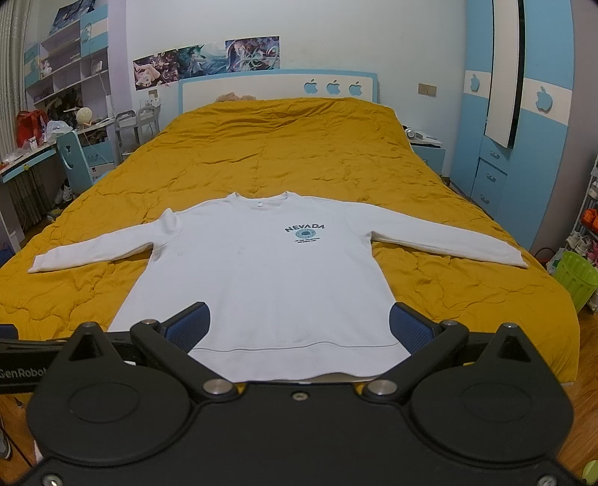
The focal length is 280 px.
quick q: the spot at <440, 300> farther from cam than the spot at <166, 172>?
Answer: no
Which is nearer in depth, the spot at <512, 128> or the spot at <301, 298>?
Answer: The spot at <301, 298>, by the look of it.
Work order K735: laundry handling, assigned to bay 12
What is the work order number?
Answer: The work order number is K735.
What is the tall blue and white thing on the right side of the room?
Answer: A wardrobe
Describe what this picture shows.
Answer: A white long-sleeved top lies spread out on a bed with a mustard-yellow cover in a bedroom with blue and white furniture, with a black gripper in the foreground.
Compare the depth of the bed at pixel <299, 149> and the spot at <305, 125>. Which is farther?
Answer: The spot at <305, 125> is the more distant one.
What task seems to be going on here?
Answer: Folding a garment
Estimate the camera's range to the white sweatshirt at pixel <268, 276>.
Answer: Depth: 19.4 inches.
